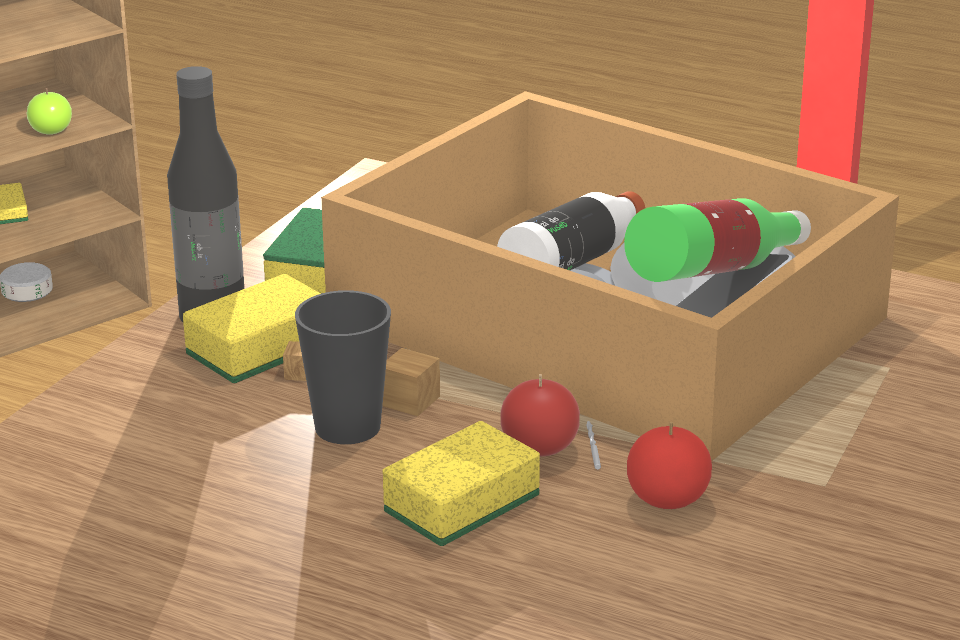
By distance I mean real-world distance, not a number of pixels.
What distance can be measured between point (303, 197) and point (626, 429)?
2.20m

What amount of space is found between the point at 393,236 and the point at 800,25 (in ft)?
9.83

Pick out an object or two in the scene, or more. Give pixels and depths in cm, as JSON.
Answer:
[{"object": "block", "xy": [411, 381], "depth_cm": 166.7}, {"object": "sponge", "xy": [461, 482], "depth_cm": 152.2}]

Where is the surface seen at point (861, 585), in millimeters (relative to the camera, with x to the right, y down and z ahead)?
(275, 191, 1472)

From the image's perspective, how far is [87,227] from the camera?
329.7cm

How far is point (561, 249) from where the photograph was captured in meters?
1.74

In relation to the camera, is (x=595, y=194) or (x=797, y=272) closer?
(x=797, y=272)

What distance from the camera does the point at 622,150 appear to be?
1918 mm

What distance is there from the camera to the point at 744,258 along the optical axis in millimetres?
1688

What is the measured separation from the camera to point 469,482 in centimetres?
152.2

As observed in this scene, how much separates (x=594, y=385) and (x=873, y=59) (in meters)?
2.89

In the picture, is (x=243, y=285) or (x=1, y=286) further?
(x=1, y=286)

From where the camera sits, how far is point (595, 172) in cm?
194.8

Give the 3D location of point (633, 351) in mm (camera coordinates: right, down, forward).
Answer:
(122, 25, 1620)

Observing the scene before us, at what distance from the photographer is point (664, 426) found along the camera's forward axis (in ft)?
5.12

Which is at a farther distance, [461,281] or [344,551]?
[461,281]

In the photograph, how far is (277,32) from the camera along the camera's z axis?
4545 mm

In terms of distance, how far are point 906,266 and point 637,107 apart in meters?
0.83
